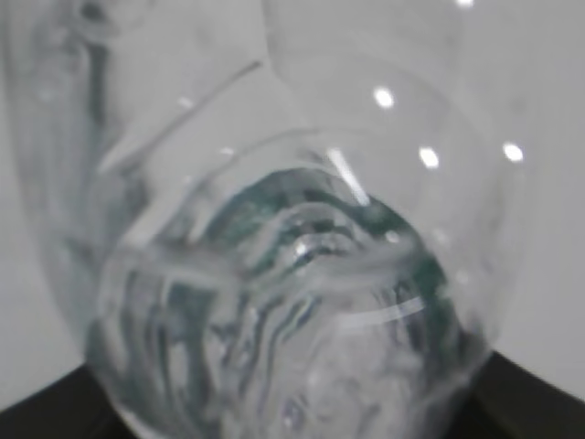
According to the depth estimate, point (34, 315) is 23.1 cm from the camera.
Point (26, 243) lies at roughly 23.5 cm from the camera.
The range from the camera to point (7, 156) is 23.1 cm.
